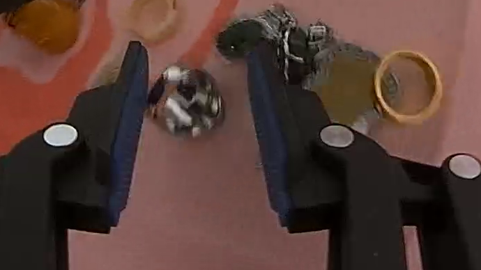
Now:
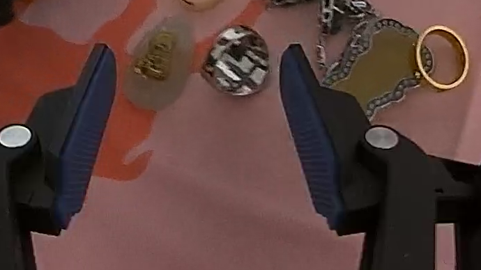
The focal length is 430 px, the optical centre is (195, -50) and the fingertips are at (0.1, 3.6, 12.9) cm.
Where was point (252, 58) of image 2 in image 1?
[203, 97]
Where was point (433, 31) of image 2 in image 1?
[398, 55]
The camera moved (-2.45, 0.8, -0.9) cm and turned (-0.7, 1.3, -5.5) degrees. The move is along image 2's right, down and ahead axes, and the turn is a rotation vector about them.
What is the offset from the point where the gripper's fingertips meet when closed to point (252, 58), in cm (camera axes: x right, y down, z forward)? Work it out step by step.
Same point in image 1: (203, 97)
Lens distortion: small
Corrected for the turn = (203, 97) rotated by (0.7, -1.3, 5.5) degrees = (179, 91)
Shift in x = 179 − 252 = -73 px
Pixels from centre = 179 − 195 = -16 px
Depth = (focal length × move right − pixels from centre × move ahead) / shift = (430 × (-2.45) − (-16) × (-0.9)) / (-73) = (-1053.5 − 14.4) / (-73) = -1067.9 / (-73) = 14.6 cm
Right of the camera ≈ 2.0 cm
Down from the camera ≈ 3.8 cm
From the fingertips = (right, down, depth) − fingertips = (2.0, 3.8, 14.6) − (0.1, 3.6, 12.9) = (1.9, 0.2, 1.7) cm
Would the fingertips close on that exact spot? maybe
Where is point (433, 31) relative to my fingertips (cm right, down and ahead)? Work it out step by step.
Same point in image 1: (398, 55)
Lens distortion: too large to triangulate
Estimated depth ≈ 12.4 cm
Right of the camera ≈ 7.8 cm
Down from the camera ≈ 2.7 cm
From the fingertips = (right, down, depth) − fingertips = (7.8, 2.7, 12.4) − (0.1, 3.6, 12.9) = (7.7, -0.9, -0.5) cm
Would the fingertips close on that exact spot? no
